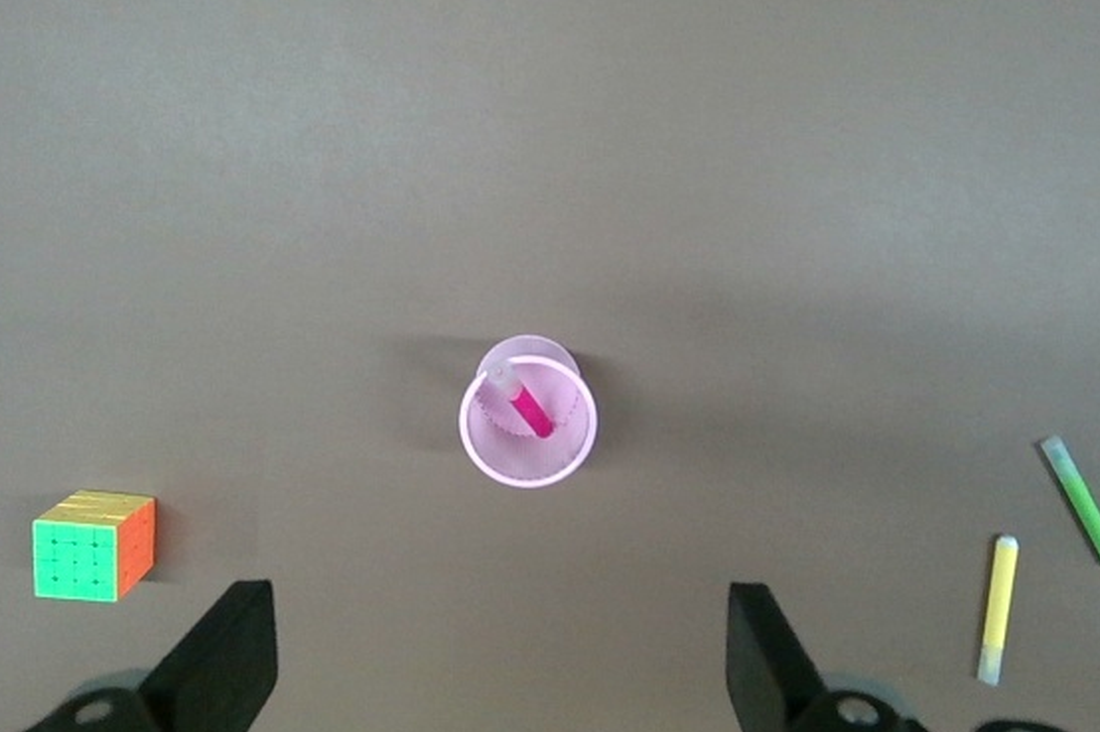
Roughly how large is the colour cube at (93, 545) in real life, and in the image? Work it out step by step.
Real span ≈ 8.3 cm
Edge pixels: (93, 490), (93, 600)
Span in the image = 600 - 490 = 110 px
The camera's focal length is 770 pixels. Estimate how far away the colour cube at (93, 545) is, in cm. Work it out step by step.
Depth = focal length · real span / span in the image = 770 · 8.3 / 110 = 58.1 cm
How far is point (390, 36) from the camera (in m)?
0.551
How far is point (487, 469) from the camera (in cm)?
51.2
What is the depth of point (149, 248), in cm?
57.0
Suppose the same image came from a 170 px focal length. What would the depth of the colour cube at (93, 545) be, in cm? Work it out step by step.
Depth = focal length · real span / span in the image = 170 · 8.3 / 110 = 12.8 cm
